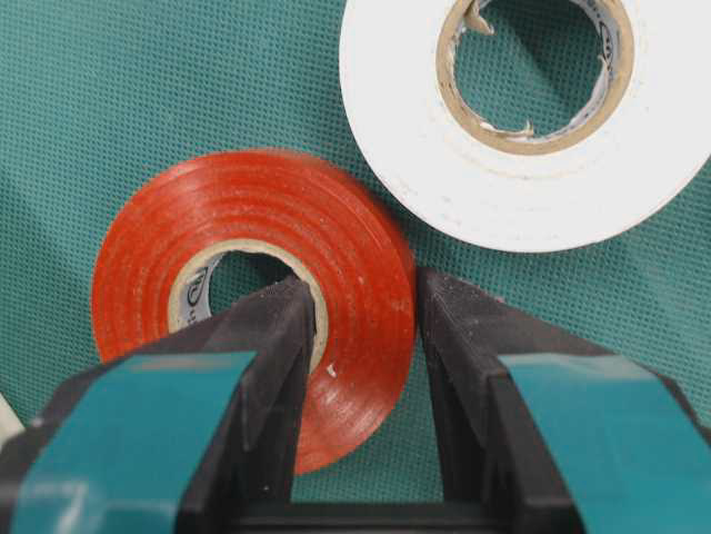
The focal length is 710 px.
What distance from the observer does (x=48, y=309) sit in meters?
0.196

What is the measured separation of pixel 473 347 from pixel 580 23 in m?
0.084

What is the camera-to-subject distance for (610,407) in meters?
0.089

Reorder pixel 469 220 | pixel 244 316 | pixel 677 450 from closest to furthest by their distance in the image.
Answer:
pixel 677 450
pixel 244 316
pixel 469 220

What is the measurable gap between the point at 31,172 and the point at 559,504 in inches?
6.48

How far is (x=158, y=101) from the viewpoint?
0.585 ft

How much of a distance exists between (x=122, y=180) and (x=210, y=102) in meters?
0.032

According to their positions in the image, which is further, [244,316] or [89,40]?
[89,40]

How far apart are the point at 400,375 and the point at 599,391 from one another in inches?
2.68

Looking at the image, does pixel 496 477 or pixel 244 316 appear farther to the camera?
pixel 244 316

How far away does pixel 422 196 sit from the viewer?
0.149m

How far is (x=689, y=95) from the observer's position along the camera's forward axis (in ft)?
0.444

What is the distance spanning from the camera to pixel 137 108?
0.179 metres

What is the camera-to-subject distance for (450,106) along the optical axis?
145 mm

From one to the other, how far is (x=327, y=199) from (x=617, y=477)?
9.2 centimetres

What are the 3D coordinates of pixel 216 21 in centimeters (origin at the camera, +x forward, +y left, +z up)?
(17.2, 3.3, 5.7)

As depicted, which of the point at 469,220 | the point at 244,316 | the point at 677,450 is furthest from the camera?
the point at 469,220

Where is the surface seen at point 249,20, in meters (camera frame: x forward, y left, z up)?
(0.170, 0.025, 0.057)

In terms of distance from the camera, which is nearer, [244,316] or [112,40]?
[244,316]

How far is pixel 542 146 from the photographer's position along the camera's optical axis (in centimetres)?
14.3

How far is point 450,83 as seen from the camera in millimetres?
146

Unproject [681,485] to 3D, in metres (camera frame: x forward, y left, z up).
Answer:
(0.072, -0.033, -0.023)

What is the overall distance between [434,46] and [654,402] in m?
0.084
